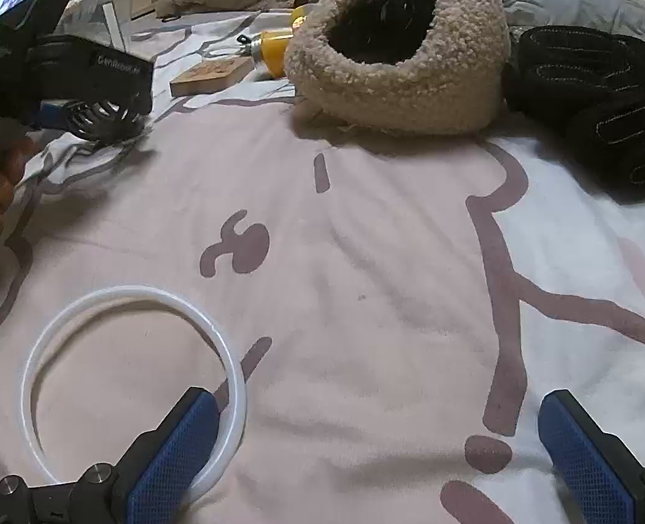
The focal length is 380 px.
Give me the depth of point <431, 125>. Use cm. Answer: 18.8cm
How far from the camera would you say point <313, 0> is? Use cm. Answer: 66.3cm
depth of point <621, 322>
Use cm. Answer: 10.3cm
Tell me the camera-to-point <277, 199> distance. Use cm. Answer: 16.5cm
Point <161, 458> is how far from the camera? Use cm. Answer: 7.3cm
